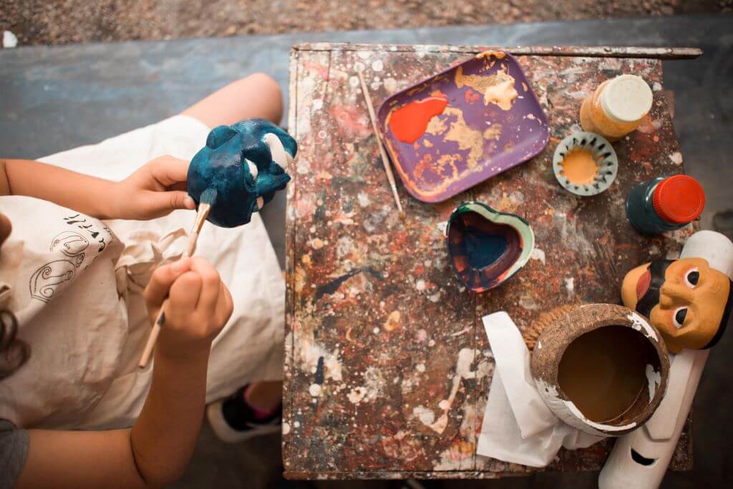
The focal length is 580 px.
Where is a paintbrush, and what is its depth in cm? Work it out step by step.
Location: (187, 252)
Edges: (141, 366), (212, 189)
Apparent size = √((212 - 141)² + (366 - 189)²) = 191 px
Physical size ≈ 15.4 cm
Distance from the camera = focal length · physical size / apparent size = 580 · 15.4 / 191 = 46.8 cm
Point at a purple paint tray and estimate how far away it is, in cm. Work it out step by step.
Location: (466, 127)
Edges: (397, 172), (530, 88)
Apparent size = √((530 - 397)² + (172 - 88)²) = 157 px
Physical size ≈ 16.4 cm
Distance from the camera = focal length · physical size / apparent size = 580 · 16.4 / 157 = 60.6 cm
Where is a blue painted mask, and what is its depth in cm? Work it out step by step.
Location: (241, 169)
Edges: (197, 205), (279, 127)
Apparent size = √((279 - 197)² + (205 - 127)²) = 113 px
Physical size ≈ 9.7 cm
Distance from the camera = focal length · physical size / apparent size = 580 · 9.7 / 113 = 49.8 cm
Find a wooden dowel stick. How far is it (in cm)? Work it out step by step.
Location: (379, 143)
Edges: (358, 69), (402, 216)
Apparent size = √((402 - 358)² + (216 - 69)²) = 153 px
Physical size ≈ 15.6 cm
Distance from the camera = focal length · physical size / apparent size = 580 · 15.6 / 153 = 59.1 cm
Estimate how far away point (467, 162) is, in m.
0.596
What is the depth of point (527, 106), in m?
0.599
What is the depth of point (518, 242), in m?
0.573
